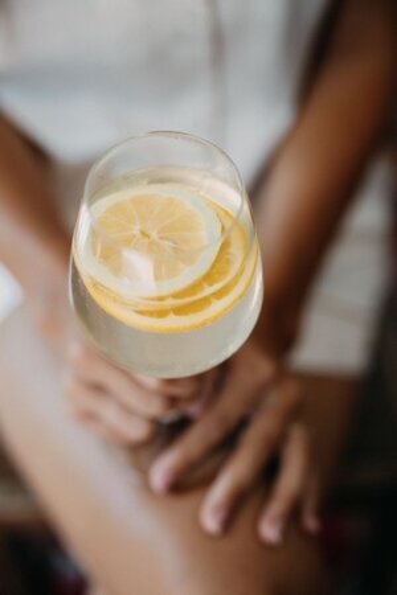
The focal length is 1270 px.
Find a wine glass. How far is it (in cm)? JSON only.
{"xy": [166, 255], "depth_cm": 56.9}
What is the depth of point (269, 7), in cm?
81.7
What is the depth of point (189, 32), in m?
0.81
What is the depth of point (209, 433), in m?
0.77
